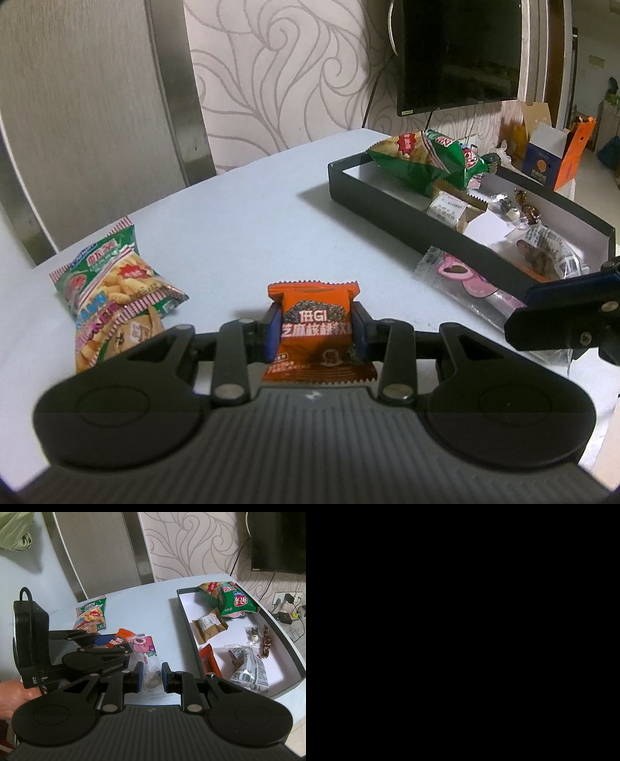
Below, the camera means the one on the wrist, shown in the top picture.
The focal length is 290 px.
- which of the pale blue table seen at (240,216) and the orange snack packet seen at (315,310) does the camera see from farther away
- Looks like the pale blue table.
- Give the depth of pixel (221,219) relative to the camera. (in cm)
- 31 centimeters from the camera.
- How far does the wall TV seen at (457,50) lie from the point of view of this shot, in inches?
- Its depth is about 24 inches.
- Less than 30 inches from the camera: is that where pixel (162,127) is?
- yes
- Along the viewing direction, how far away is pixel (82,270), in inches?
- Roughly 7 inches from the viewpoint.
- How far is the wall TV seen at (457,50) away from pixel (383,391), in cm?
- Somewhere around 89 centimeters.
